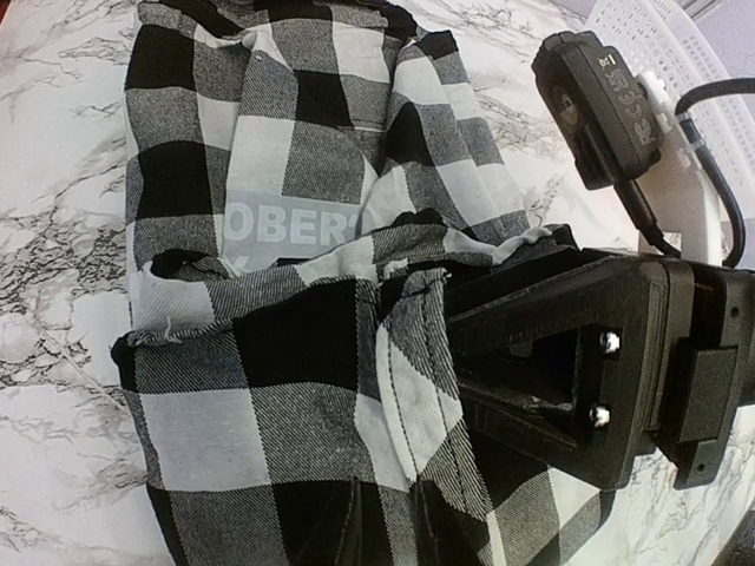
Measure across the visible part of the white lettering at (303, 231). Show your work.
True size: about 1.5 cm
Endpoints: (303, 210), (303, 243)
Size in pixels = 243 - 210 = 33 px
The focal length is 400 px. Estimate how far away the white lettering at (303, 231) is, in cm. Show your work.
Distance from the camera = focal length * true size / size in pixels = 400 * 1.5 / 33 = 18.2 cm
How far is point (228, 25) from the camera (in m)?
0.17
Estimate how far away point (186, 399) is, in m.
0.12
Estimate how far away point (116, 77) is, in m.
0.17
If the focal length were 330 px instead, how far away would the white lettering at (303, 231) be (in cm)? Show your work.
Distance from the camera = focal length * true size / size in pixels = 330 * 1.5 / 33 = 15.0 cm
